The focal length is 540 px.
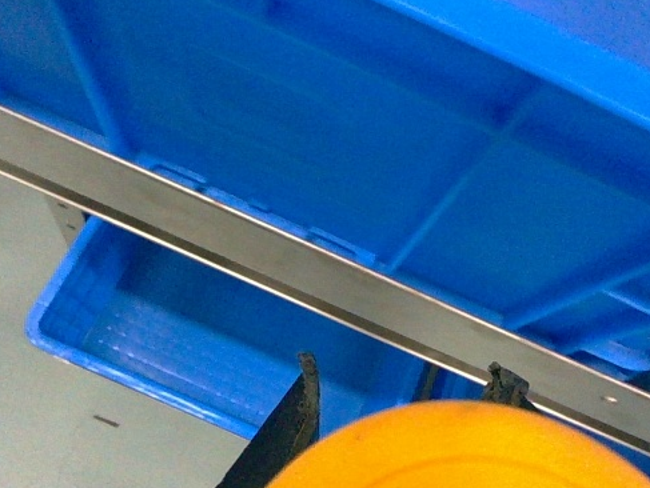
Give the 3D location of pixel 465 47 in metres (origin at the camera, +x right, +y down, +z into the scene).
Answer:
(0.032, -0.045, 0.124)

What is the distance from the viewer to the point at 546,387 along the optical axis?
28.6cm

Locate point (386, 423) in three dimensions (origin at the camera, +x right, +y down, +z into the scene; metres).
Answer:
(0.009, 0.025, 0.073)

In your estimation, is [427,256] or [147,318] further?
[147,318]

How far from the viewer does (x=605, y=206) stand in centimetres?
15.0

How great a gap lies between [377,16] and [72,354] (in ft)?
1.939

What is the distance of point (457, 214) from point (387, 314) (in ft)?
0.349

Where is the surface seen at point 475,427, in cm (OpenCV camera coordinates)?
(2.1, 2.5, 7.1)

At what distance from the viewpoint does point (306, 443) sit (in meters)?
0.086

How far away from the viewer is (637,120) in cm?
11.6

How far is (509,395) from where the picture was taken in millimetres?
96

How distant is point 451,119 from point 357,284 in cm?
13.6

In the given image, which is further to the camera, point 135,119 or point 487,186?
point 135,119

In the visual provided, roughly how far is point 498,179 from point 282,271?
15.4 cm

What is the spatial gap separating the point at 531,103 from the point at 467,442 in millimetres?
88

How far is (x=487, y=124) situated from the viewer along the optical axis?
0.139 metres

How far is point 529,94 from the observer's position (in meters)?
0.126

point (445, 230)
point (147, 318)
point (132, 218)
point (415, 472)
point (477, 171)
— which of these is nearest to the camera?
point (415, 472)

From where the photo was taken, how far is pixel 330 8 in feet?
0.425

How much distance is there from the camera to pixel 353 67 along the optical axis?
142mm

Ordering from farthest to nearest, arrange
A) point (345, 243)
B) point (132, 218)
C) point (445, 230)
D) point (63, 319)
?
point (63, 319), point (132, 218), point (345, 243), point (445, 230)

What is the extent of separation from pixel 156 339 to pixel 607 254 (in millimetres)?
667

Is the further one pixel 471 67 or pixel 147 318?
pixel 147 318
